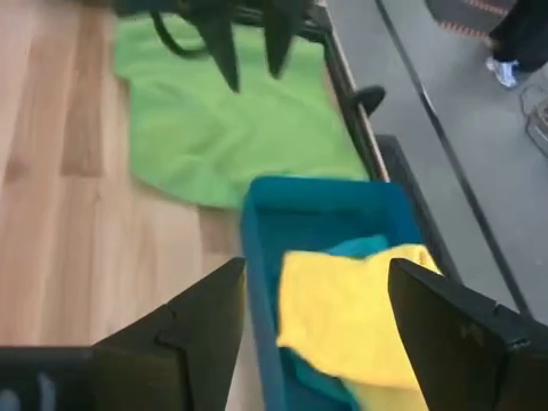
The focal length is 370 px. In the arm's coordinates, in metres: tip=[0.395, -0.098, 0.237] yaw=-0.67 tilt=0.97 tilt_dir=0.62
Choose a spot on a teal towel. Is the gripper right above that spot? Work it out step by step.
Teal towel: at (316, 381)
Where the gripper would land: (183, 376)
Offset right in the picture ≈ 0.119 m
Offset up in the picture ≈ 0.000 m
Picture right, in the arm's axes = (cos(yaw), sin(yaw)) = (cos(-0.67), sin(-0.67)) = (0.784, -0.621)
Picture up, in the arm's axes = (-sin(yaw), cos(yaw)) = (0.621, 0.784)
Move = offset right × picture right + offset up × picture up = 0.119 × (0.784, -0.621) + 0.000 × (0.621, 0.784) = (0.093, -0.074) m
New position = tip + move = (0.395, -0.098) + (0.093, -0.074) = (0.488, -0.172) m
Distance to move = √(0.093² + (-0.074)²) = 0.119 m
Lined up (within 0.02 m)? 0.119 ≥ 0.02, so no
